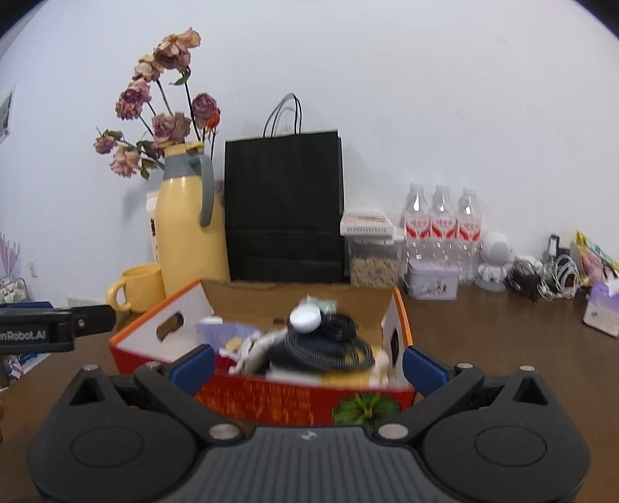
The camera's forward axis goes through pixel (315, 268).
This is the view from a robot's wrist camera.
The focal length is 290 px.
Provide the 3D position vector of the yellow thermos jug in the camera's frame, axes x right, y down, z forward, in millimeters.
(-213, -88, 474)
